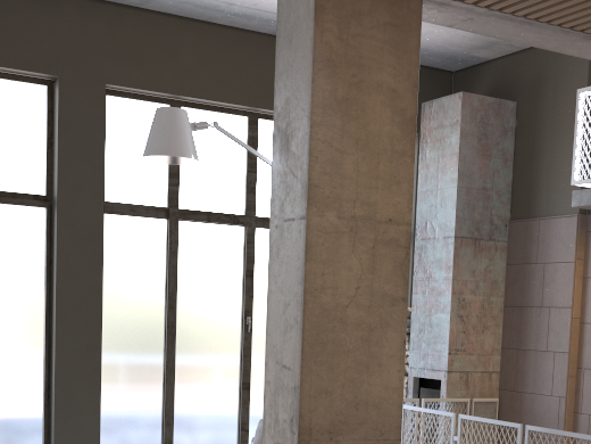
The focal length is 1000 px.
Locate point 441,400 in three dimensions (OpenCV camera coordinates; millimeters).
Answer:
(1707, 2048, 11460)

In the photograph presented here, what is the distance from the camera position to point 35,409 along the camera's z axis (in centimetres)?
1078

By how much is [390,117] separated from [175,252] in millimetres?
7472

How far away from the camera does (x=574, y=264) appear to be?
1108cm

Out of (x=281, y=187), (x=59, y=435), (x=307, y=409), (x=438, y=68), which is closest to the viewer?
(x=307, y=409)

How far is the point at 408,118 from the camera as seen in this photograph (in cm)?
444

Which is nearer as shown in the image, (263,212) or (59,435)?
(59,435)

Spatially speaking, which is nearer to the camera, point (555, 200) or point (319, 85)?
point (319, 85)

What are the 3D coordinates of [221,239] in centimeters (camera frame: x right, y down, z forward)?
(-87, 22, 1197)

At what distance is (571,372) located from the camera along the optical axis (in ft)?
36.0

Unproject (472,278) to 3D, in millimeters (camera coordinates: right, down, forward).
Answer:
(2090, 655, 11838)

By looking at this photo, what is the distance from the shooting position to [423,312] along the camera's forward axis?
39.8 ft

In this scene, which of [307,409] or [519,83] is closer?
[307,409]

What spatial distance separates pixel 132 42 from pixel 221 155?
157cm

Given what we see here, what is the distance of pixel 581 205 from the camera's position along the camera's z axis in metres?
10.1

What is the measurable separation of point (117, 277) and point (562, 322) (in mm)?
5015

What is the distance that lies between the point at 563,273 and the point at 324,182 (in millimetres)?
7589

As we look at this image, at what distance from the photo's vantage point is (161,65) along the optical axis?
1156cm

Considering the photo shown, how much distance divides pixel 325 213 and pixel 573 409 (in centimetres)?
767

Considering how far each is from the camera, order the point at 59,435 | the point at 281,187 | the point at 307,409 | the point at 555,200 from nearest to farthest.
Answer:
the point at 307,409, the point at 281,187, the point at 59,435, the point at 555,200

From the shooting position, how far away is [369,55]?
4.37 m

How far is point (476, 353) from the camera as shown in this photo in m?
11.8

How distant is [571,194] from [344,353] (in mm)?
7658
